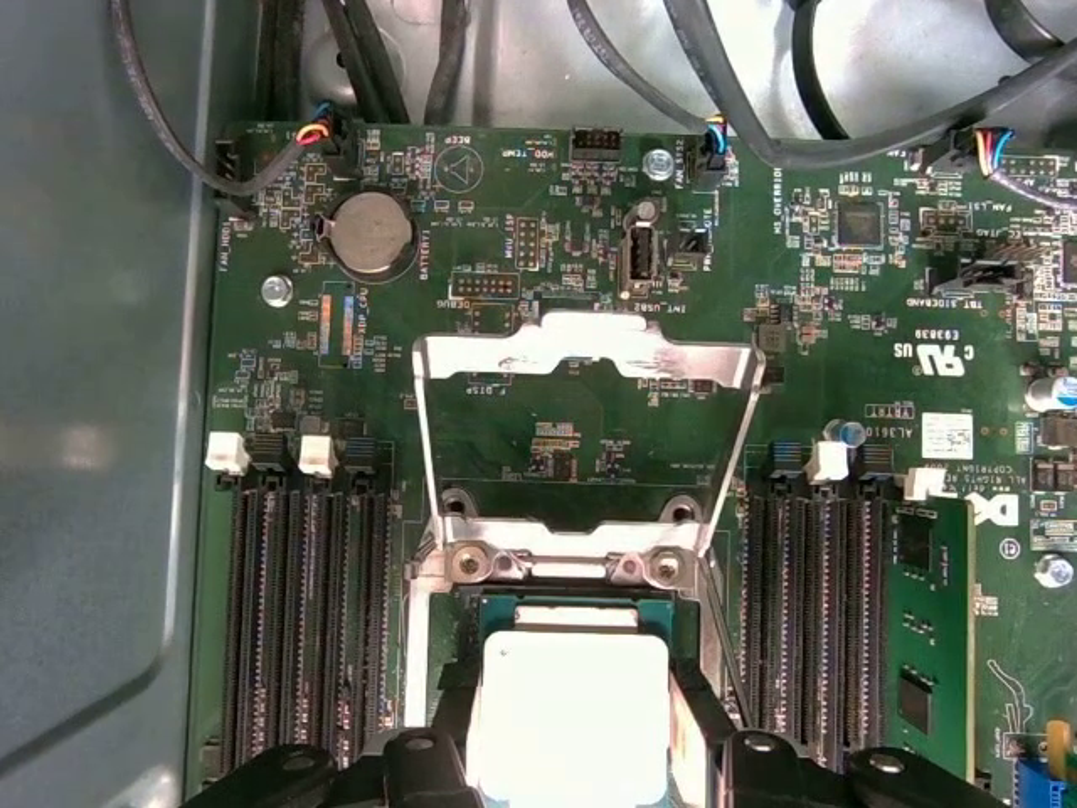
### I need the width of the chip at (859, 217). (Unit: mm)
I'd say 11 millimeters.

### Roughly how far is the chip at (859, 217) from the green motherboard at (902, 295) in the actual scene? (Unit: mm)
I'd say 23 millimeters.

